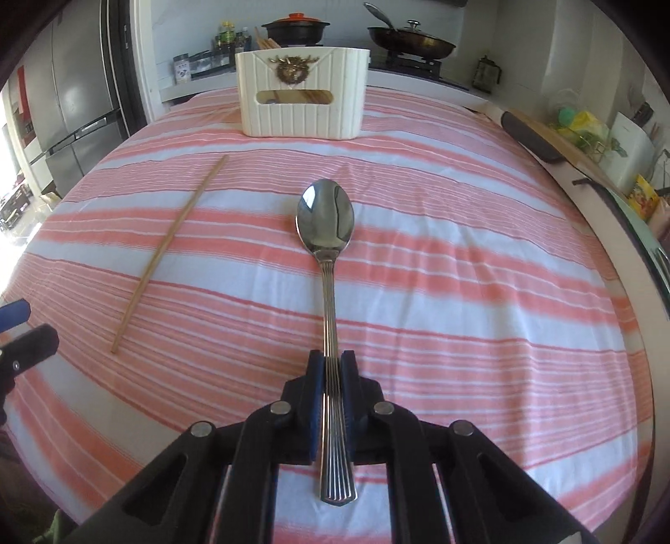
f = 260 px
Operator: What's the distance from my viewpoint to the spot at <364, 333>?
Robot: 13.7 centimetres
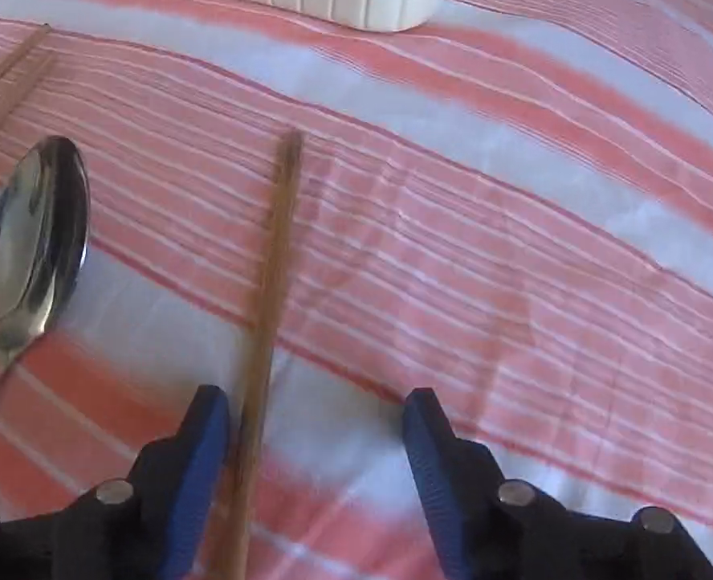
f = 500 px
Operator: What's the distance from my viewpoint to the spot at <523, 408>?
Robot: 12.9 centimetres
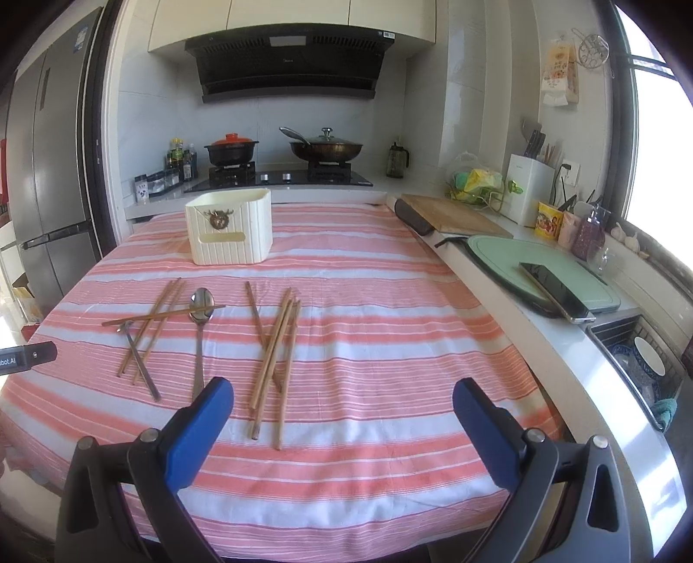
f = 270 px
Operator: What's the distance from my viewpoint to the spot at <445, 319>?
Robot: 37.9 centimetres
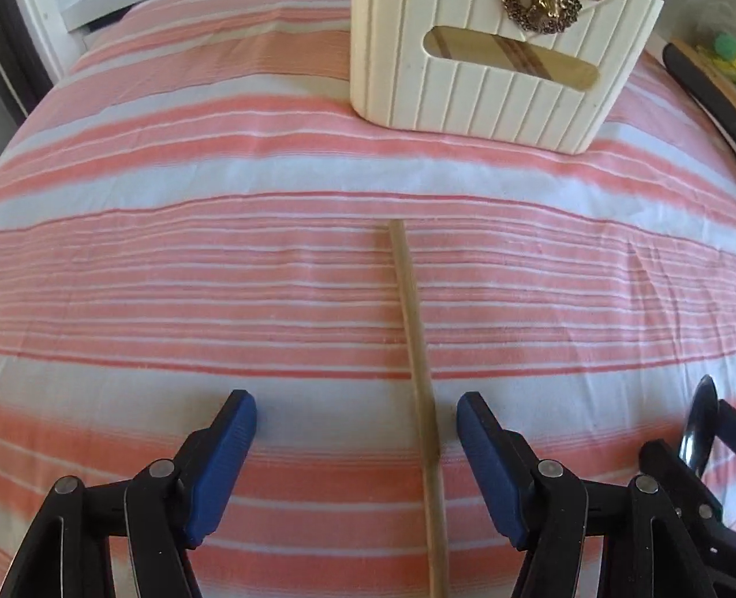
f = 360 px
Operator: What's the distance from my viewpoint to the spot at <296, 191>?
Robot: 15.5 centimetres
